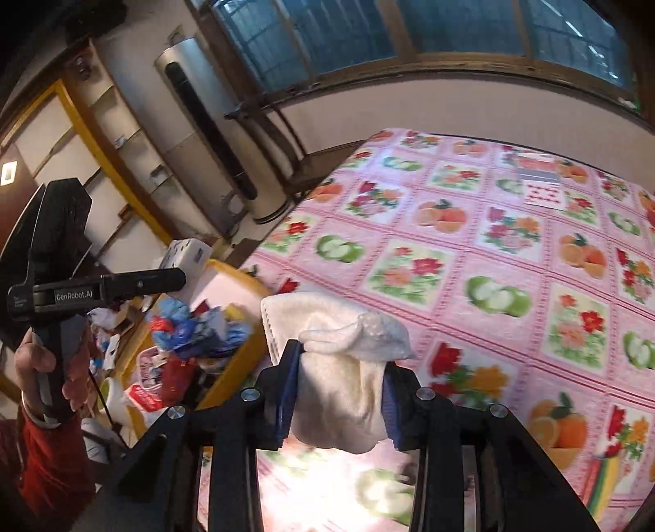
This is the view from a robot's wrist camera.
[request] Can you tell how far the spot at (461, 395) is from the camera? (in centimeters)
[reply] 19.9 cm
[request] Give an estimate of the distance between the spot at (466, 264) and the spot at (286, 237). (in centimeters)
[reply] 29.6 cm
[request] What's the z-distance of the spot at (513, 205) from the camera? (in centimeters)
[reply] 30.3 cm
[request] Give me the depth of the spot at (269, 438). (in centimeters)
[reply] 6.4 cm
[request] I need to know which is nearer the camera, the spot at (286, 237) or the spot at (319, 286).
[reply] the spot at (319, 286)
[request] Distance of the spot at (466, 264) from camera < 10 cm?
[reply] no
[request] Camera-to-spot at (336, 146) range? (in centimeters)
[reply] 140.8 cm
[request] Between the spot at (269, 438) and the spot at (461, 395), what's the distance? (in centimeters)
[reply] 20.6 cm
